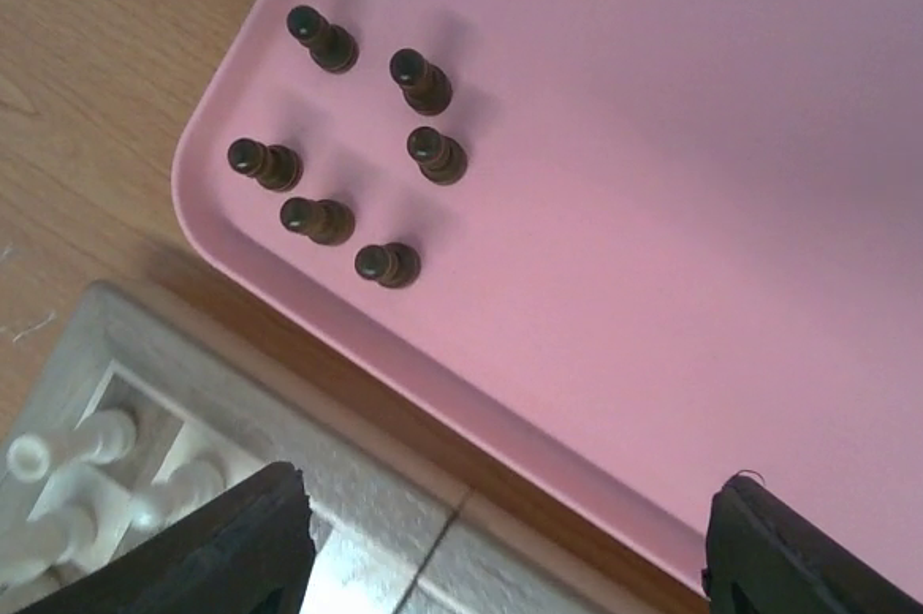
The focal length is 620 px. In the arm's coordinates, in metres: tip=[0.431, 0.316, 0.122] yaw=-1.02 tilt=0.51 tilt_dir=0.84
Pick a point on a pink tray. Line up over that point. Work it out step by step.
Pink tray: at (719, 247)
Spot straight below the gripper: (569, 403)
Error right in the image ≈ 0.046 m
Error up in the image ≈ 0.049 m
Image right, in the arm's axes = (cos(yaw), sin(yaw)) = (cos(-1.02), sin(-1.02)) = (0.523, -0.852)
Image up, in the arm's axes = (-sin(yaw), cos(yaw)) = (0.852, 0.523)
Move = error right · image right + error up · image up = 0.046 · (0.523, -0.852) + 0.049 · (0.852, 0.523) = (0.066, -0.014) m
New position = tip + move = (0.431, 0.316) + (0.066, -0.014) = (0.497, 0.302) m
Distance to move = √(0.066² + (-0.014)²) = 0.067 m
Lined up to begin with (within 0.02 m)? 0.067 ≥ 0.02, so no
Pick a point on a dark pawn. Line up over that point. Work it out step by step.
Dark pawn: at (333, 48)
Spot straight below the gripper: (569, 403)
Error right in the image ≈ -0.075 m
Error up in the image ≈ 0.114 m
Image right, in the arm's axes = (cos(yaw), sin(yaw)) = (cos(-1.02), sin(-1.02)) = (0.523, -0.852)
Image up, in the arm's axes = (-sin(yaw), cos(yaw)) = (0.852, 0.523)
Move = error right · image right + error up · image up = -0.075 · (0.523, -0.852) + 0.114 · (0.852, 0.523) = (0.058, 0.124) m
New position = tip + move = (0.431, 0.316) + (0.058, 0.124) = (0.489, 0.440) m
Distance to move = √(0.058² + 0.124²) = 0.137 m
Lined up to begin with (within 0.02 m)? 0.137 ≥ 0.02, so no
